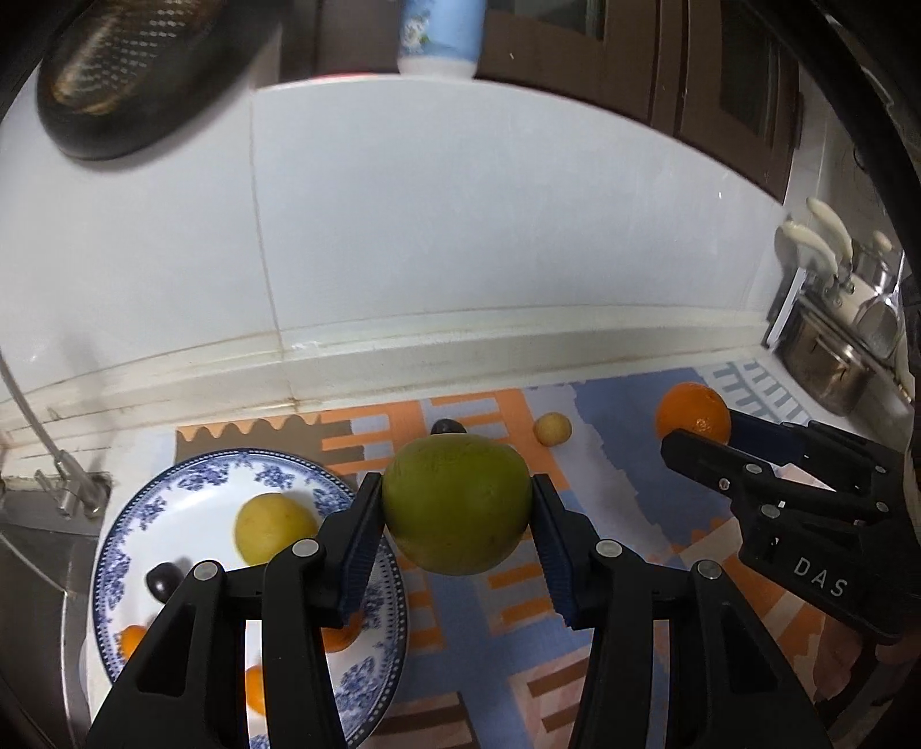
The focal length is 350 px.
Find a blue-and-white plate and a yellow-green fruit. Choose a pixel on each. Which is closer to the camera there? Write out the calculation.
Blue-and-white plate: pixel (180, 518), depth: about 17.3 cm
Yellow-green fruit: pixel (455, 492), depth: about 9.2 cm
Depths: 9.2 < 17.3
Closer to the camera: yellow-green fruit
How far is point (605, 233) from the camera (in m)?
0.27
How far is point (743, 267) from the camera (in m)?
0.34
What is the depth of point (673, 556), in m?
0.19
